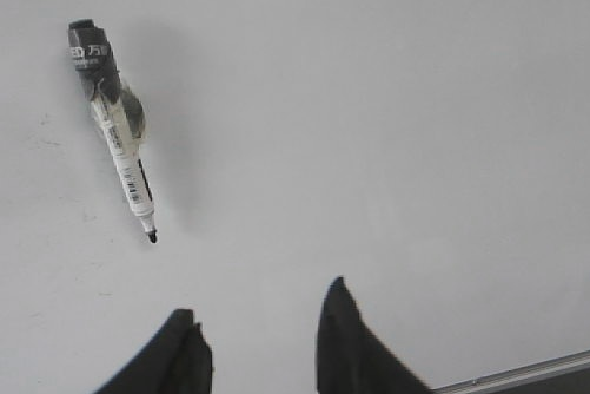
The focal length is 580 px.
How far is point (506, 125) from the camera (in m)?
0.396
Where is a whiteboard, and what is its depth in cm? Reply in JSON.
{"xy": [409, 129], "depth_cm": 38.7}
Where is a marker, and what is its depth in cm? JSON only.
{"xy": [115, 107], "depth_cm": 32.2}
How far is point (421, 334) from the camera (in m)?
0.455
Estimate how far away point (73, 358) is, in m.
0.409
